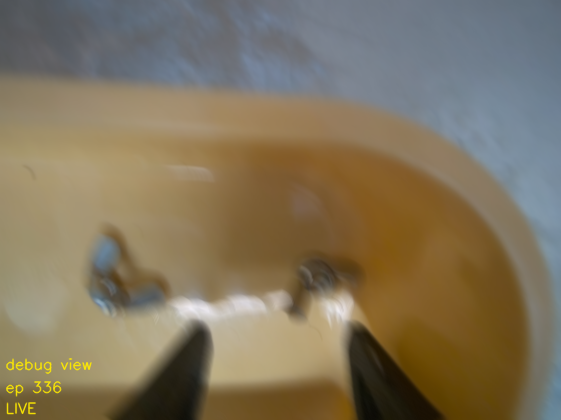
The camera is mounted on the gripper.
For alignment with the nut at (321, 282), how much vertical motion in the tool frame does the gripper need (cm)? 1 up
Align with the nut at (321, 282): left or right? right
